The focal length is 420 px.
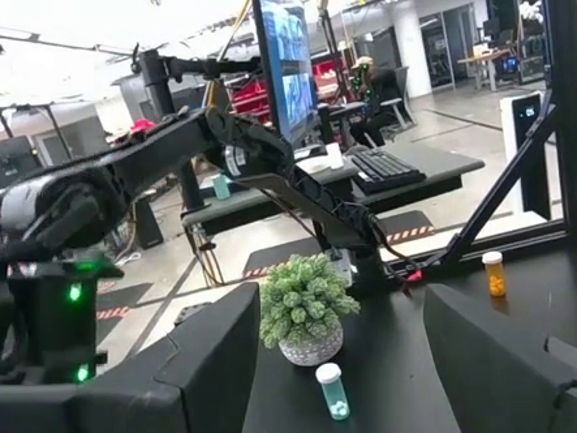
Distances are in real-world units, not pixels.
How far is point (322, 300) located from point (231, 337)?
1.720ft

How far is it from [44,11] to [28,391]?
4892mm

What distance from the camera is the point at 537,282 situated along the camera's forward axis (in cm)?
65.0

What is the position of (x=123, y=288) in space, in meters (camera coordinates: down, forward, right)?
(0.609, 3.579, -1.387)

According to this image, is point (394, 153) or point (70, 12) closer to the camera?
point (394, 153)

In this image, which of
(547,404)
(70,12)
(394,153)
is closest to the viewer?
(547,404)

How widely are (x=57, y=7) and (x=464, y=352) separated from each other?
4.87m

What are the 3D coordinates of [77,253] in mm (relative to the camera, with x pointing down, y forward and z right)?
(28, 318, -157)

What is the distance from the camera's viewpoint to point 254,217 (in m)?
1.13

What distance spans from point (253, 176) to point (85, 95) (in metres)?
4.86

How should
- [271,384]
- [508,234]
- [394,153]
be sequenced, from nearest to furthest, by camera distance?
[271,384] → [508,234] → [394,153]

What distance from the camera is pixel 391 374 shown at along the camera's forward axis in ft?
1.82

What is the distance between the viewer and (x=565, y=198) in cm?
70.4

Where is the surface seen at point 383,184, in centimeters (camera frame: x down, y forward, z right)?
(-8.6, 114.4, 26.0)

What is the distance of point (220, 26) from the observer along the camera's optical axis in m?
4.47

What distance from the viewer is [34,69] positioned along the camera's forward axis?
446.5 cm

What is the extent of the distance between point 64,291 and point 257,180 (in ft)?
0.87

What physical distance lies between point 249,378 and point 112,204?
289 millimetres

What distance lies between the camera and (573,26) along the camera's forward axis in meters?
0.60

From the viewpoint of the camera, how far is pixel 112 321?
303.1 centimetres

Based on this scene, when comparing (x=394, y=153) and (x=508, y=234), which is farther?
(x=394, y=153)

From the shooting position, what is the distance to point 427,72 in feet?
16.82

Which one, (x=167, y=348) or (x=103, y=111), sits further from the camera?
(x=103, y=111)
